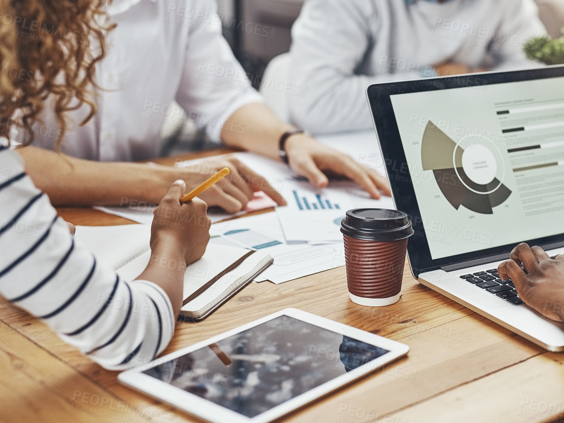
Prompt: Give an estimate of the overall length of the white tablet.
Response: roughly 26 cm

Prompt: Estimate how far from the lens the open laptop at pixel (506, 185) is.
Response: roughly 125 cm

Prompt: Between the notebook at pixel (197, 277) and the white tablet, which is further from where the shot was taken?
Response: the notebook

